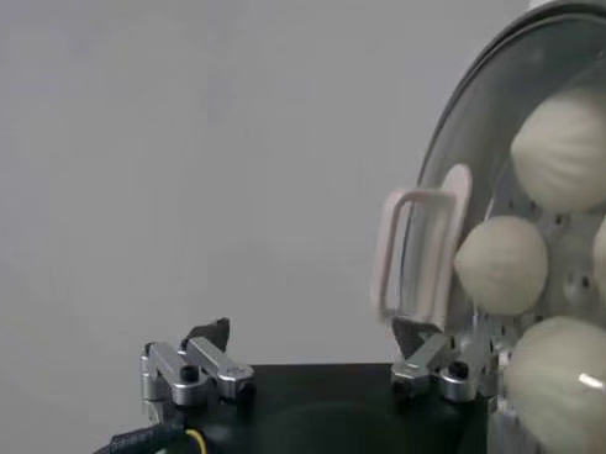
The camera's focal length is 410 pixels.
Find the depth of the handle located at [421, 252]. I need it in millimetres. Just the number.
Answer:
372
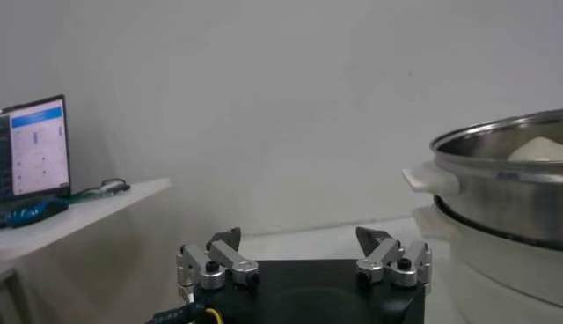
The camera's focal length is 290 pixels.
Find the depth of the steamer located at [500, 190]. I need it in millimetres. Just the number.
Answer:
257
